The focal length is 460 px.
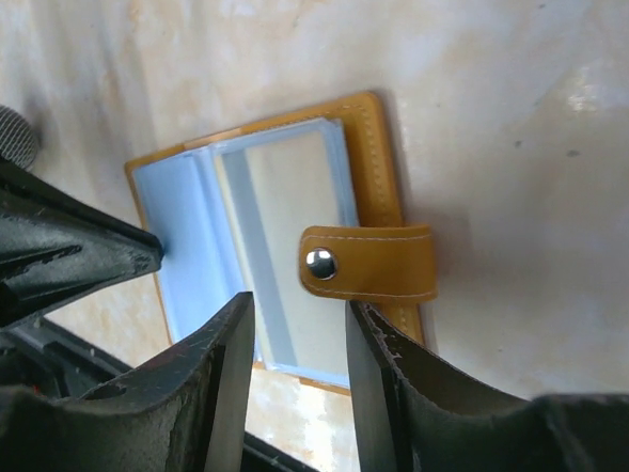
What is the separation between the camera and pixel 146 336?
0.947 feet

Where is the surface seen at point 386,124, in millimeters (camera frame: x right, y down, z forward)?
(21, -33, 137)

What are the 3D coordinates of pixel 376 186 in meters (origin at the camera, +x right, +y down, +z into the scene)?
(0.019, -0.015, 0.140)

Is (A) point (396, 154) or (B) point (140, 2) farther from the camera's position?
(B) point (140, 2)

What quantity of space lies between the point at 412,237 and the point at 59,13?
0.779 feet

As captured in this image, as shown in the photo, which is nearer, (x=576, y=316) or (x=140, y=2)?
(x=576, y=316)

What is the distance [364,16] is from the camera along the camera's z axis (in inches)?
5.20

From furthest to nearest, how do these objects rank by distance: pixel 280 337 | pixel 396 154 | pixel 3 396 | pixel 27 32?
1. pixel 27 32
2. pixel 280 337
3. pixel 396 154
4. pixel 3 396

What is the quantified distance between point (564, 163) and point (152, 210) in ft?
0.598

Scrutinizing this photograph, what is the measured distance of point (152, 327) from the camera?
0.280 metres

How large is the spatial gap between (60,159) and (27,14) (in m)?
0.088

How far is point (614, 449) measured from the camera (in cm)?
3.1

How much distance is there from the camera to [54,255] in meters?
0.200

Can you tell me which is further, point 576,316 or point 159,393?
point 576,316

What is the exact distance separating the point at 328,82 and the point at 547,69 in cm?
6.5

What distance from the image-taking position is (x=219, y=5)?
16.9 centimetres

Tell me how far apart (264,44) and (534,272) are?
0.114 metres

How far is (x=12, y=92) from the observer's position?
1.061ft

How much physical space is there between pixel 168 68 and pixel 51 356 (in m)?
0.352

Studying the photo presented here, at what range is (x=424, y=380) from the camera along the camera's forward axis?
0.079m

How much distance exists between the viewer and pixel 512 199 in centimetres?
11.9

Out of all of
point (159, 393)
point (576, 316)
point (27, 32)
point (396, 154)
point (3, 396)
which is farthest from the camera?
point (27, 32)

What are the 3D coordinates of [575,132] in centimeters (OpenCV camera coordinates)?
(6.0, -2.4, 10.6)
